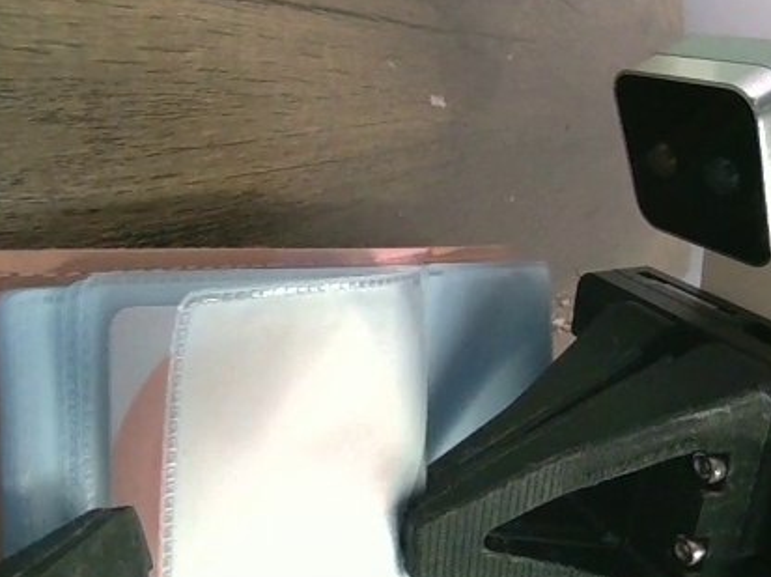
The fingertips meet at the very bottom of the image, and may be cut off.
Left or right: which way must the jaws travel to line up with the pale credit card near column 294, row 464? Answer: Left.
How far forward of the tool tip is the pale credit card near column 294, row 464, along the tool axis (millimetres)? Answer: 20 mm.
